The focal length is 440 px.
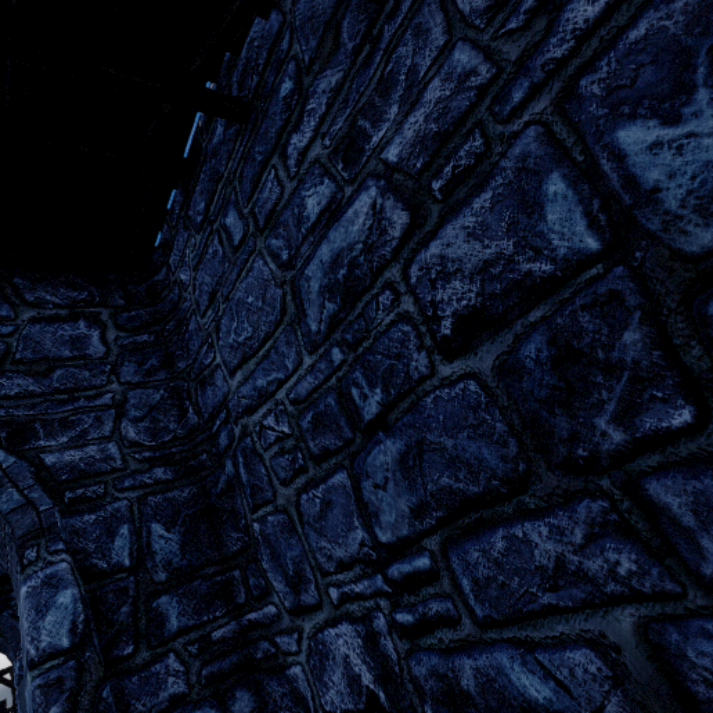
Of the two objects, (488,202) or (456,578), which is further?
(456,578)

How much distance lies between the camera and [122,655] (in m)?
3.42

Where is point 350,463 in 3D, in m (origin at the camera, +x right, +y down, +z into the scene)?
(-0.04, 0.66, 2.75)

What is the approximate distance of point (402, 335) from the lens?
2.35 m

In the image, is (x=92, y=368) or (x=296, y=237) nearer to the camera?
(x=296, y=237)

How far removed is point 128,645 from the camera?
3.47 metres

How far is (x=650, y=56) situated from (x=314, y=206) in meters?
1.84

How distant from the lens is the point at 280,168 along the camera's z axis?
3.12 m

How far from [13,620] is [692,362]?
16.1 metres

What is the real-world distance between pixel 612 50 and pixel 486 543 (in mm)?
1972

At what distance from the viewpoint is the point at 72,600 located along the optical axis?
3225 millimetres

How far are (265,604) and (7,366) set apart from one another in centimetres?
323

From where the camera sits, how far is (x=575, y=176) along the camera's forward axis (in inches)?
65.1

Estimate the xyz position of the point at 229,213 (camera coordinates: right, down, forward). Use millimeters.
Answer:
(-1109, -1236, 3771)

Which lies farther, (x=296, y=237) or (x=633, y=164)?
(x=296, y=237)

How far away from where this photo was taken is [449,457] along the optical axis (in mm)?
2173

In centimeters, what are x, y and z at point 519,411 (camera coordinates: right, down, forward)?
(68, 23, 188)

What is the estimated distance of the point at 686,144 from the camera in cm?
141

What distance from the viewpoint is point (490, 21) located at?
6.08 ft

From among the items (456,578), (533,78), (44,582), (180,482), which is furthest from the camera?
(180,482)

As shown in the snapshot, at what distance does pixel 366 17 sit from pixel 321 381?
6.86 feet

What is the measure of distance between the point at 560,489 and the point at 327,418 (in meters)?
1.49

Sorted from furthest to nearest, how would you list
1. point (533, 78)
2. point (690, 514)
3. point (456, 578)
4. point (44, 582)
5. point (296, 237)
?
point (44, 582) > point (296, 237) > point (456, 578) > point (533, 78) > point (690, 514)
